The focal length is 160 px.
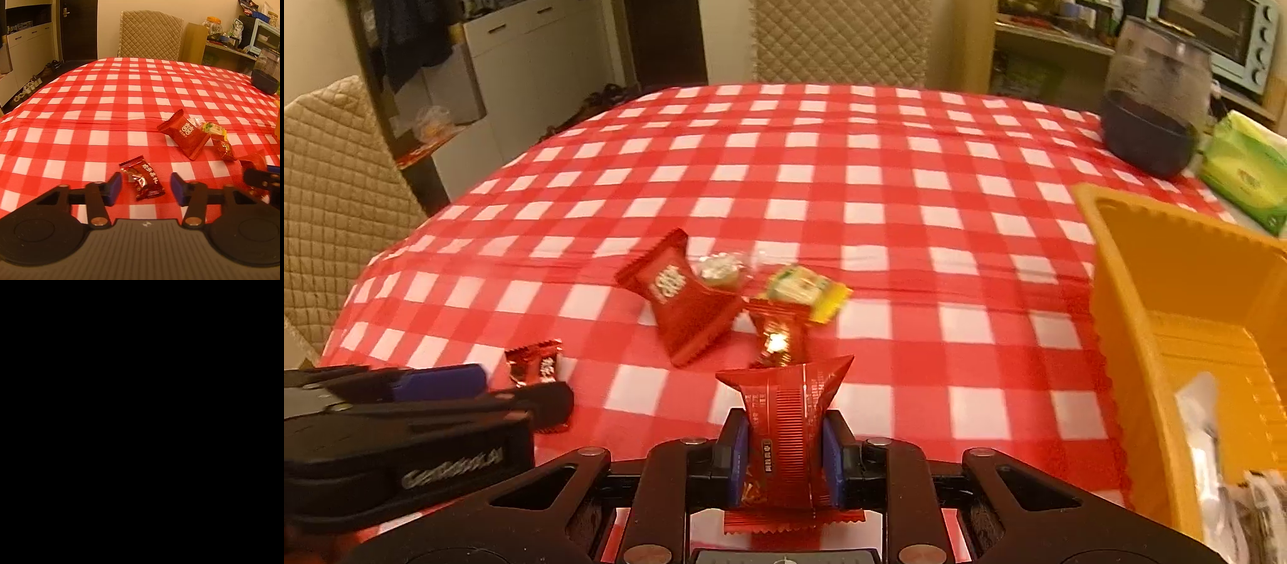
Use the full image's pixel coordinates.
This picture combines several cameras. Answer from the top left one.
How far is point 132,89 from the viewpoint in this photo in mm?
336

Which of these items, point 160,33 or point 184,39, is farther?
point 184,39

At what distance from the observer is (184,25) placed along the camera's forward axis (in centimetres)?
101.1

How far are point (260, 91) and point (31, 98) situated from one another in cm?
70.2

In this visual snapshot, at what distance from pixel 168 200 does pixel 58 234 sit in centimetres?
13.6

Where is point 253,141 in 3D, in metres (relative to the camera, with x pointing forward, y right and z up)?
(0.242, 0.208, -0.004)

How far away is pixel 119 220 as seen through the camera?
6.2 cm

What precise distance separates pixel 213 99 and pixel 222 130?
125mm

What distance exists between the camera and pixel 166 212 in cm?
15.6

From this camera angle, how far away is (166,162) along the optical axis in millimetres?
203

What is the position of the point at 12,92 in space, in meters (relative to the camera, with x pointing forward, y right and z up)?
(1.489, -1.629, 0.580)

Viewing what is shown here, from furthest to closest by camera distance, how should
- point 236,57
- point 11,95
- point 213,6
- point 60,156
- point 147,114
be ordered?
point 11,95
point 236,57
point 213,6
point 147,114
point 60,156

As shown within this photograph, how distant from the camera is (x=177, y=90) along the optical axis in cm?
35.3

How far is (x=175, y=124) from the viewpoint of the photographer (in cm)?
21.4

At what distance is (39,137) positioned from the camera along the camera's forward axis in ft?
0.70

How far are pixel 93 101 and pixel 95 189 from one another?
9.38 inches

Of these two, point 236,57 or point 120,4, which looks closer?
point 120,4
